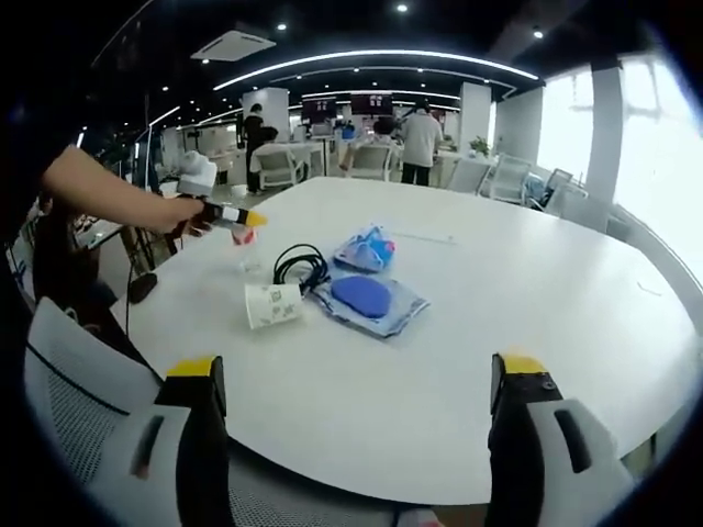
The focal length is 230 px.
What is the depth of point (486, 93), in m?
3.833
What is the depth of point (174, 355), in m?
0.258
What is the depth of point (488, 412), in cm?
20.5
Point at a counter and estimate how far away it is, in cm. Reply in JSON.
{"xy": [527, 298], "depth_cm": 38.3}
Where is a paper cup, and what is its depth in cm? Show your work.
Pixel: (271, 305)
Edges: (273, 284), (276, 324)
Apparent size = sqrt((276 - 273)**2 + (324 - 284)**2) = 40 px
Physical size ~ 5.9 cm
Depth = focal length * physical size / apparent size = 230 * 5.9 / 40 = 33.9 cm
